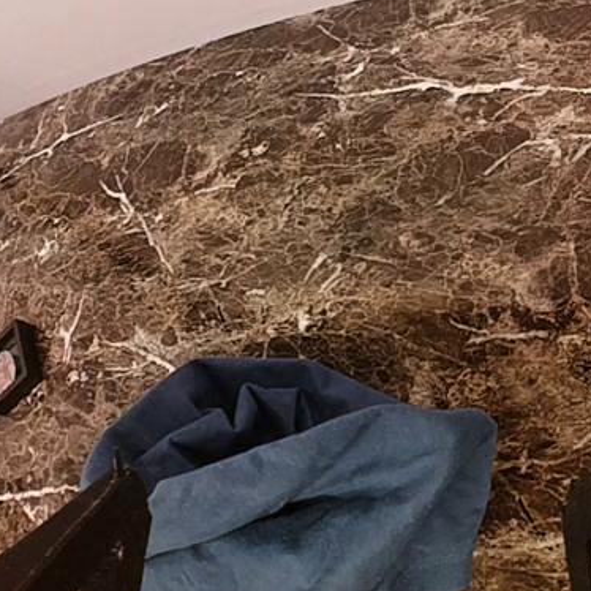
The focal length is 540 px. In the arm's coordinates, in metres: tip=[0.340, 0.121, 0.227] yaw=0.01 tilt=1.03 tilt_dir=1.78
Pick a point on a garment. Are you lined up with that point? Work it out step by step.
Garment: at (302, 487)
Spot straight below the gripper: (465, 513)
Gap right in the image ~ -0.058 m
Gap up in the image ~ 0.012 m
Image right, in the arm's axes = (cos(yaw), sin(yaw)) = (cos(0.01), sin(0.01)) = (1.000, 0.010)
Image up, in the arm's axes = (-sin(yaw), cos(yaw)) = (-0.010, 1.000)
Move = gap right * image right + gap up * image up = -0.058 * (1.000, 0.010) + 0.012 * (-0.010, 1.000) = (-0.058, 0.011) m
Target = tip + move = (0.340, 0.121) + (-0.058, 0.011) = (0.282, 0.132) m
Length of the move = sqrt((-0.058)**2 + 0.011**2) = 0.059 m
Lined up (within 0.02 m)? 0.059 >= 0.02, so no
